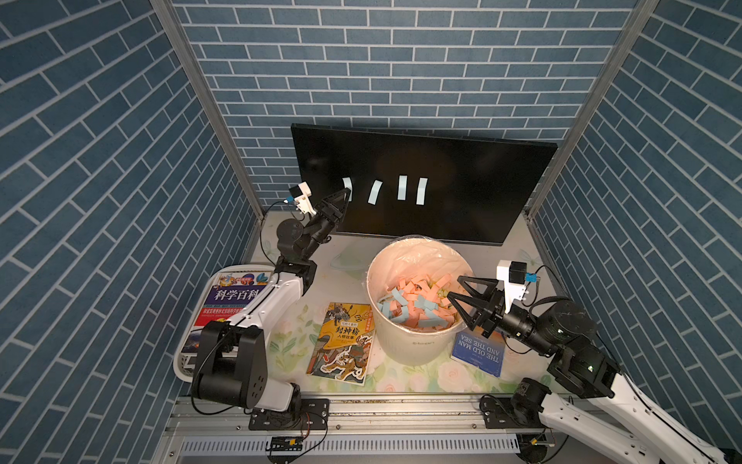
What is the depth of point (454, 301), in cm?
55.1
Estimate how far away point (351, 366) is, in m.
0.810
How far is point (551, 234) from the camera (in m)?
1.145
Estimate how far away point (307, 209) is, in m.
0.710
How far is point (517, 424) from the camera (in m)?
0.728
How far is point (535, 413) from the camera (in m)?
0.636
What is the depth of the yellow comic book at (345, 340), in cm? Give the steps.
True size ≈ 16.9 cm
Opposite edges: (319, 335), (371, 346)
Size in the image = √((371 - 319)² + (346 - 335)²) = 53 px
Focal length ≈ 280 px
Depth = focal length · true size / size in the image = 280 · 16.9 / 53 = 89.3 cm
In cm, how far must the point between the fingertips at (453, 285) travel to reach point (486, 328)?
10.1
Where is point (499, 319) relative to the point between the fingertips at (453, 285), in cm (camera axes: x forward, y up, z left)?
-8.0, -4.5, -6.1
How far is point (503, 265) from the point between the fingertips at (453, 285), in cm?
11.5
